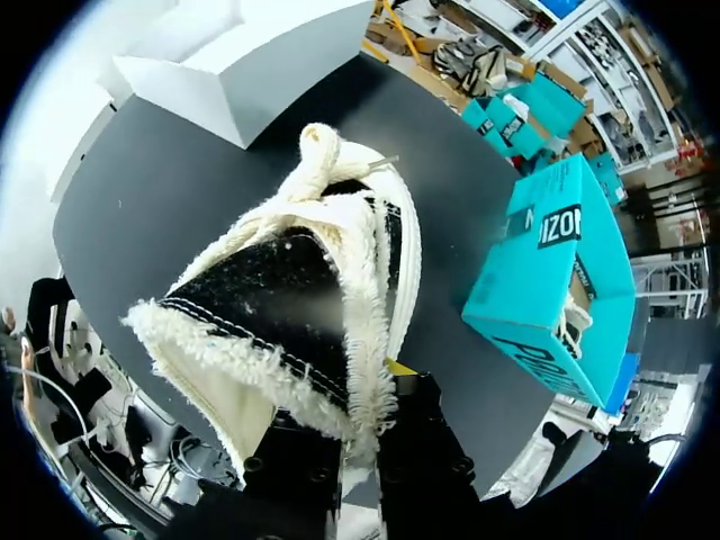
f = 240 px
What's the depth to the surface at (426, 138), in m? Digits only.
0.322

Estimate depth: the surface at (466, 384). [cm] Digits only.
30.5

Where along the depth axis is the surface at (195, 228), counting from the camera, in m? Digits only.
0.244

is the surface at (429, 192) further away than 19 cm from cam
Yes.

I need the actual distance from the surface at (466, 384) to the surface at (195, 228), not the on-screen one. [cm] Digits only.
43.8

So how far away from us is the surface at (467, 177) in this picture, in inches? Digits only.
13.0

